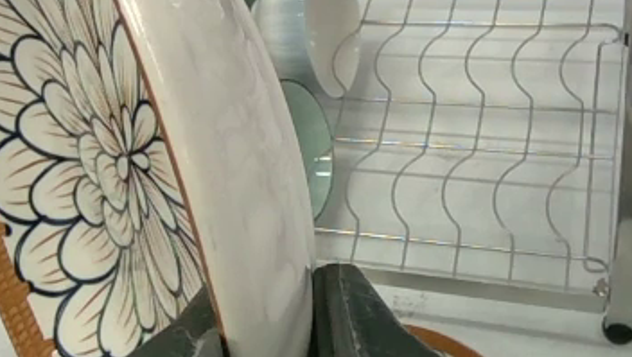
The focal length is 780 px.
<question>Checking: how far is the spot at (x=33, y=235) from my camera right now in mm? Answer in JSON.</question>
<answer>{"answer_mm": 251}</answer>
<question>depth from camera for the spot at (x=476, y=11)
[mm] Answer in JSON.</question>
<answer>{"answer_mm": 725}</answer>
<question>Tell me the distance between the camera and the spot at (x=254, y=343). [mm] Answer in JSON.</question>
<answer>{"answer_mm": 100}</answer>
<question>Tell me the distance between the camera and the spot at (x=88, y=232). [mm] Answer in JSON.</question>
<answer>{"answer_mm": 242}</answer>
